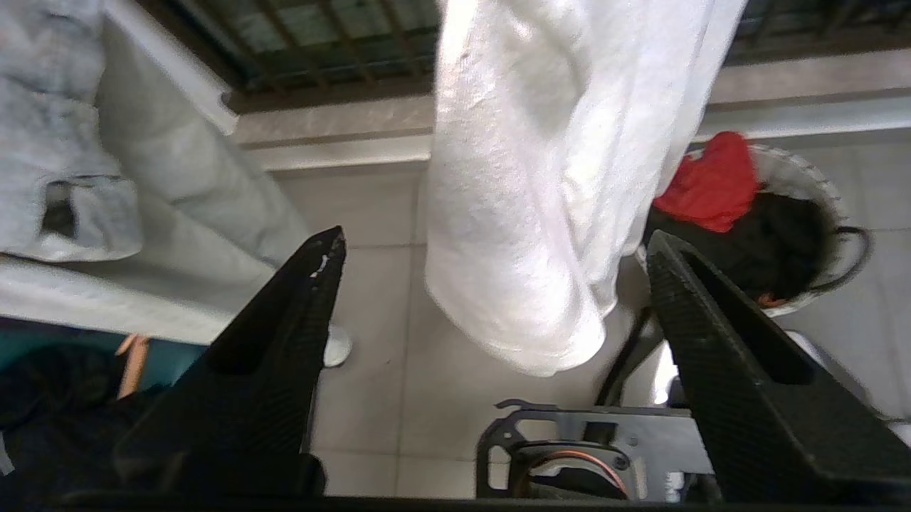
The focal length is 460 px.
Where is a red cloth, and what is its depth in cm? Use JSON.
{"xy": [711, 185], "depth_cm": 88.6}
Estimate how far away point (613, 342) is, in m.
1.084
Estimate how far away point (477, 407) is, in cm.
119.3
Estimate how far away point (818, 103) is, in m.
1.043
